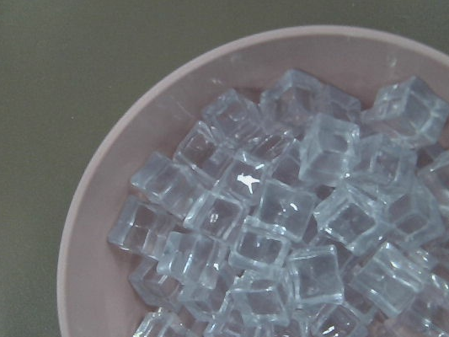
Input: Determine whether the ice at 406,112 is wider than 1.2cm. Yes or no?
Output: yes
